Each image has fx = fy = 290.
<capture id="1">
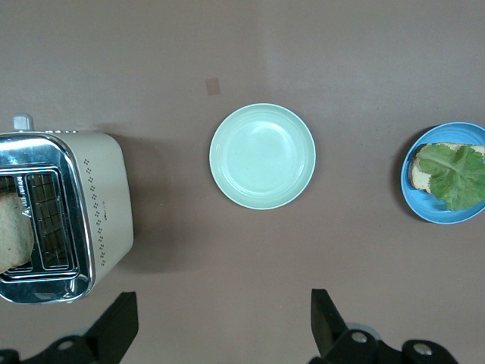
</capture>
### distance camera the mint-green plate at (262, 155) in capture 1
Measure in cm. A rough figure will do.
57 centimetres or so.

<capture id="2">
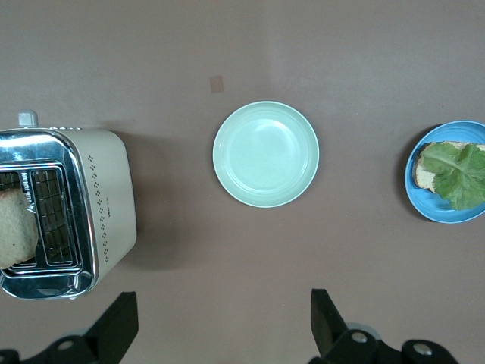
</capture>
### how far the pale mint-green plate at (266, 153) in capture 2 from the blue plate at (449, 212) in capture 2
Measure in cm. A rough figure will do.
Approximately 39 centimetres.

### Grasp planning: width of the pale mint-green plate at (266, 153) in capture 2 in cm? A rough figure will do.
20 centimetres wide.

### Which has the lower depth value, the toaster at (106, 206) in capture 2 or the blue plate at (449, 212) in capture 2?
The toaster is nearer.

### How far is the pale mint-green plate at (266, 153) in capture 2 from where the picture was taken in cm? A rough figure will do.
Roughly 57 centimetres.

